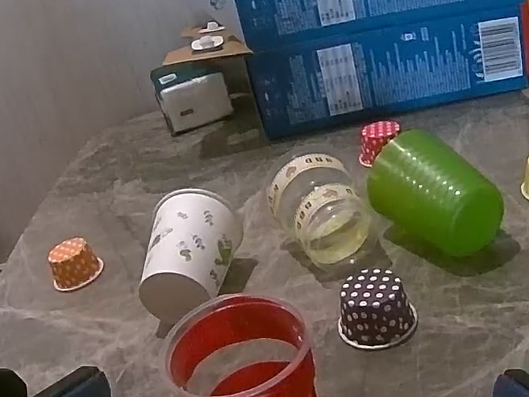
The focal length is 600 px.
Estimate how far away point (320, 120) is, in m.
0.664
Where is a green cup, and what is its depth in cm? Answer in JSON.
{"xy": [423, 185], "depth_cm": 40.1}
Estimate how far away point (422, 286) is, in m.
0.398
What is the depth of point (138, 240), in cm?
54.3
